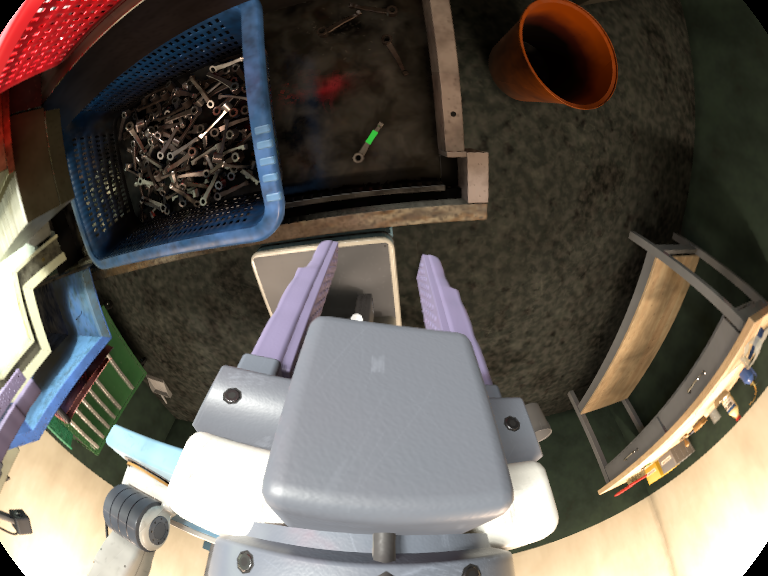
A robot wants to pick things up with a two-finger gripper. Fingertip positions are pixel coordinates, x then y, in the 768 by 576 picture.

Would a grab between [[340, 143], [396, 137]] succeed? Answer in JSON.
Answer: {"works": false, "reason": "slips"}

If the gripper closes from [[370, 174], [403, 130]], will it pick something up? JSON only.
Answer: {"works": false, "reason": "misses"}

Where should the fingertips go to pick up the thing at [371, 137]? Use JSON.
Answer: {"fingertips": [[354, 164], [385, 118]]}

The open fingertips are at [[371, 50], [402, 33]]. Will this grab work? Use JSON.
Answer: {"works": true}

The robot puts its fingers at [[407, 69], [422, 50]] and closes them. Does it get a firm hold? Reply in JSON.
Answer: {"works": false, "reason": "misses"}

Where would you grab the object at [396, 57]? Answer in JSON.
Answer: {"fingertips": [[388, 31], [397, 82]]}

